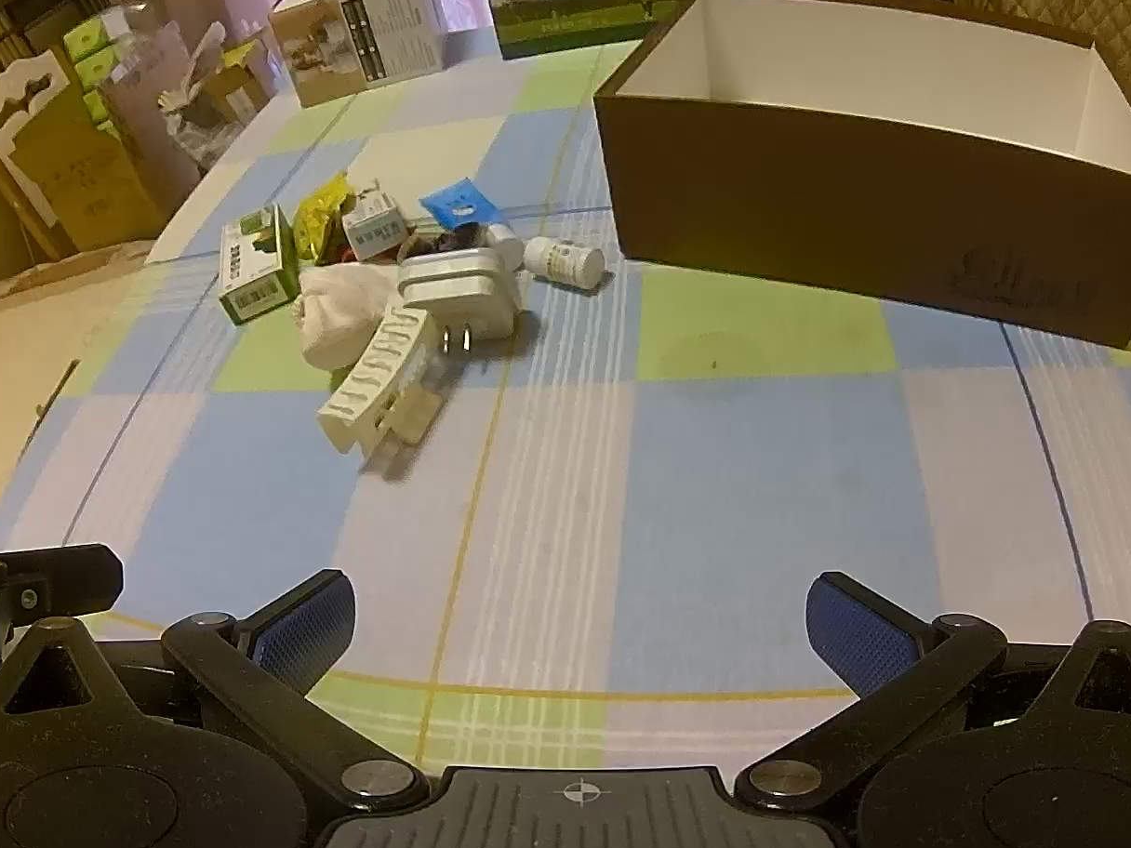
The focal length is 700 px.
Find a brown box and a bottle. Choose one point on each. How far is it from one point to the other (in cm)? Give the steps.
Brown box: pixel (920, 152), depth ≈ 31.3 cm
Bottle: pixel (553, 260), depth ≈ 43.5 cm
Difference in the image plane ≈ 19.7 cm
Depth difference = 43.5 - 31.3 = 12.2 cm
Straight-line distance = √(difference in the image plane² + depth difference²) = √(19.7² + 12.2²) = 23.2 cm
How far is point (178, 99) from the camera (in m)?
1.103
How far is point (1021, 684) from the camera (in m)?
0.073
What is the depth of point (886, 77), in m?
0.499
